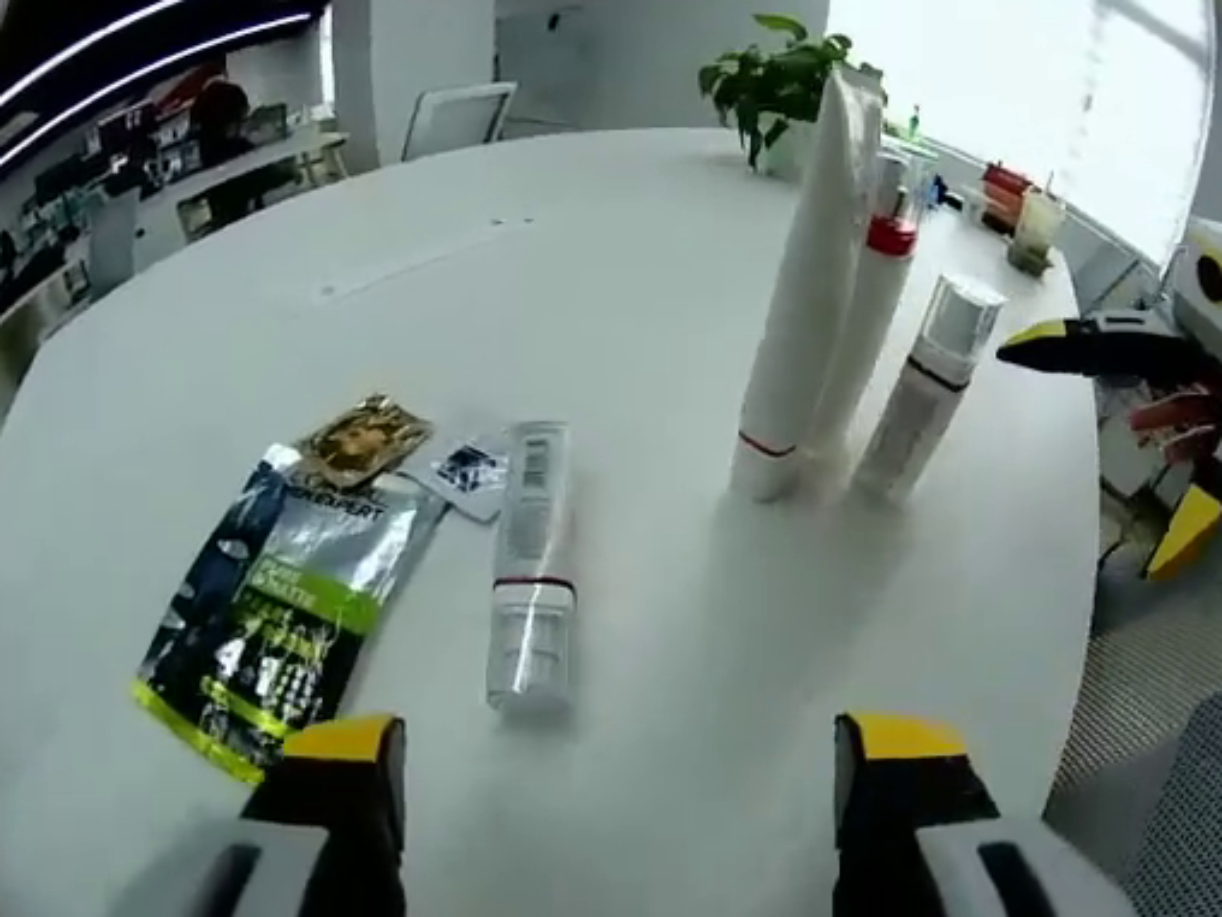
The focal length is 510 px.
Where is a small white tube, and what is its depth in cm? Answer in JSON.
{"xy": [532, 590], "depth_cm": 16.8}
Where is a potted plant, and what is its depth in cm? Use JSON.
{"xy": [758, 90], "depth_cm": 67.2}
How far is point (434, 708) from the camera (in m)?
0.16
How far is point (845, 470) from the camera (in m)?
0.26
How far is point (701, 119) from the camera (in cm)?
216.5
